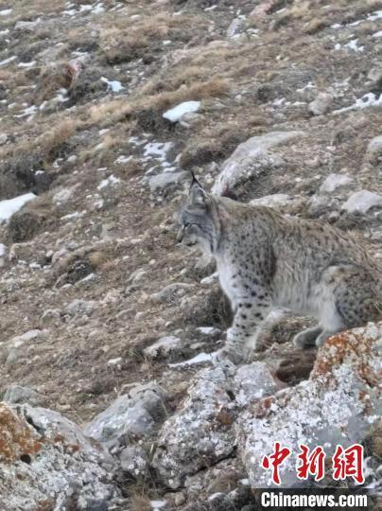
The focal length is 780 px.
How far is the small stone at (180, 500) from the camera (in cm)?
637.5
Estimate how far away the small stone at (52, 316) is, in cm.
1252.3
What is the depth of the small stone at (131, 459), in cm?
683.6
